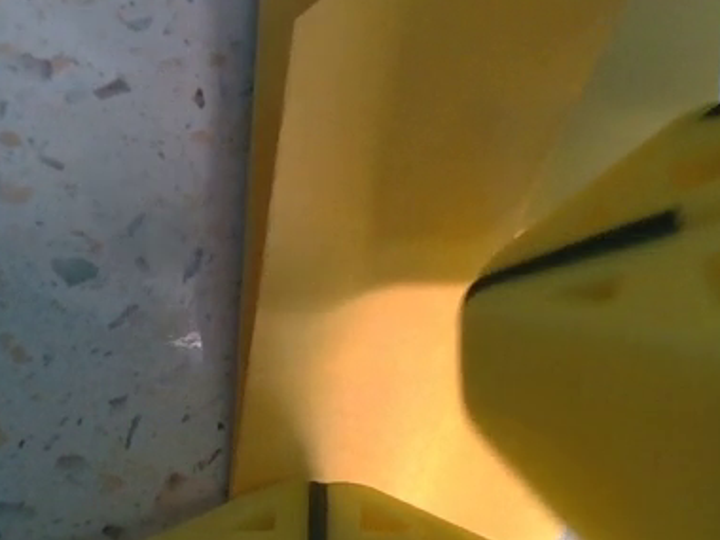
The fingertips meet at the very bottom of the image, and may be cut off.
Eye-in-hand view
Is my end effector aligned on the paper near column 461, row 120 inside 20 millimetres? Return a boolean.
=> False
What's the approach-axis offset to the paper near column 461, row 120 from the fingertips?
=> The paper near column 461, row 120: 2.5 centimetres.
